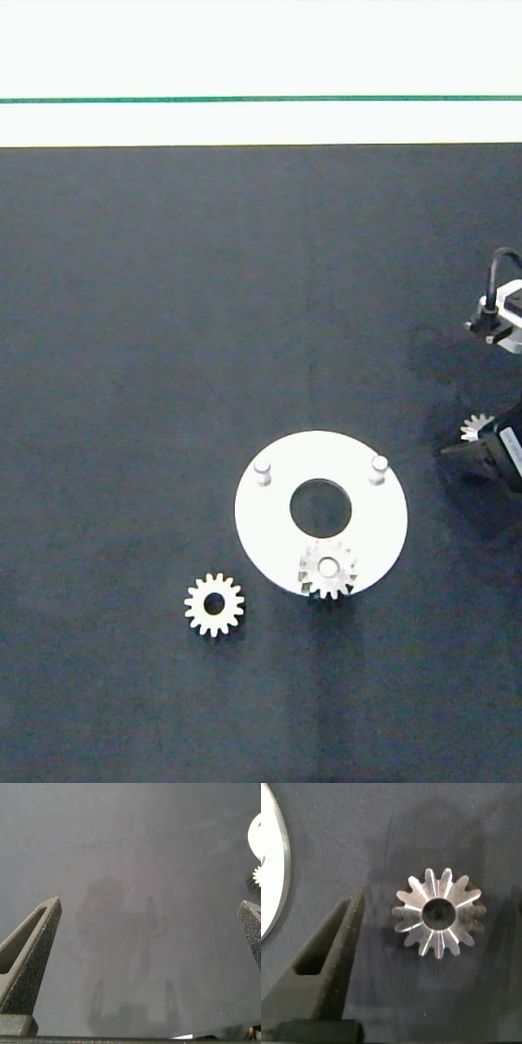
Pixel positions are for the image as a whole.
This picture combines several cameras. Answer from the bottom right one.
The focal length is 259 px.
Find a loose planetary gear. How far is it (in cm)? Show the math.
Location: (439, 923)
Endpoints: (432, 948), (447, 868)
Apparent size = √((447 − 432)² + (948 − 868)²) = 81 px
Physical size ≈ 3.6 cm
Depth = focal length × physical size / apparent size = 259 × 3.6 / 81 = 11.5 cm
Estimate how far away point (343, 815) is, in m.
0.13
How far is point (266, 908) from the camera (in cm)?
13.8
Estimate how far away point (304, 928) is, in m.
0.15
